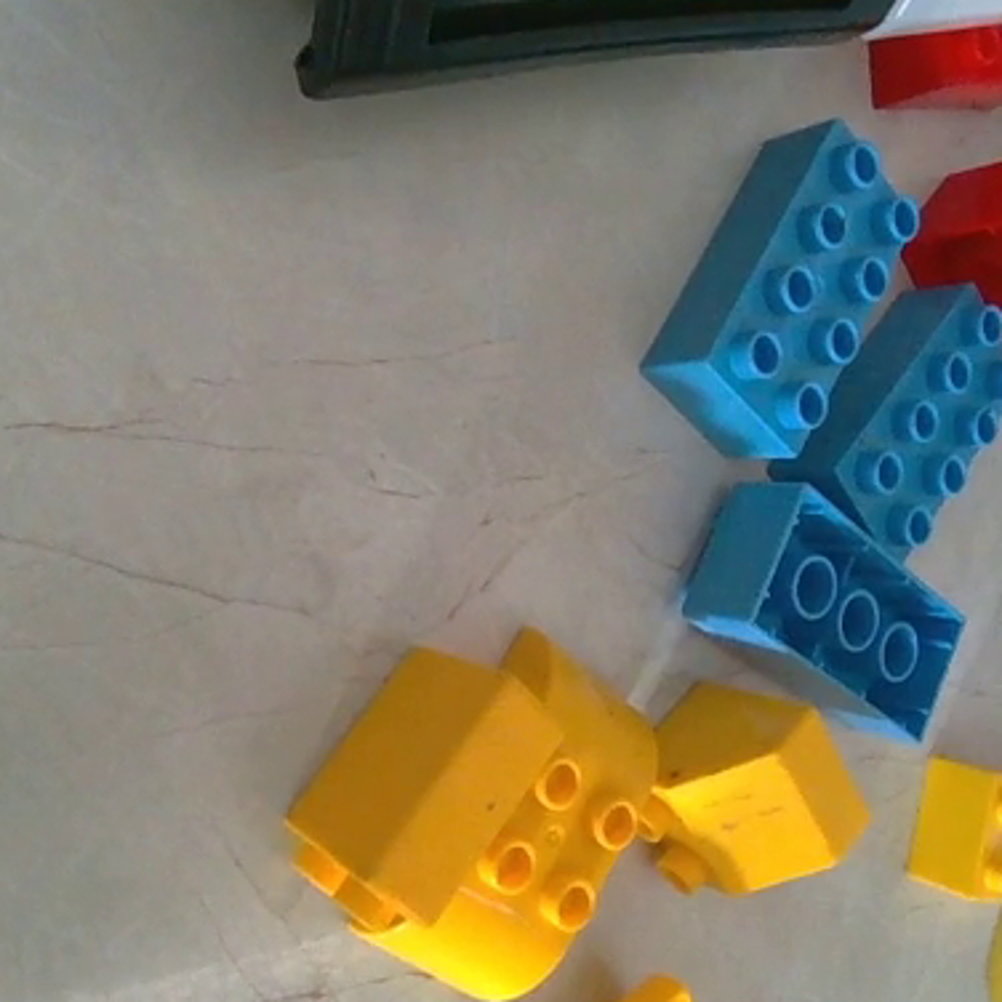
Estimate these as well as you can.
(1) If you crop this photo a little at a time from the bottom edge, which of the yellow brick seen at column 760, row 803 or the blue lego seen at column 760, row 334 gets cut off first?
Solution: the yellow brick
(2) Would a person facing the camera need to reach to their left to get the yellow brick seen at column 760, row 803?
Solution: yes
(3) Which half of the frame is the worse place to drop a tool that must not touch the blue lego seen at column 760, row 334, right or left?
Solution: right
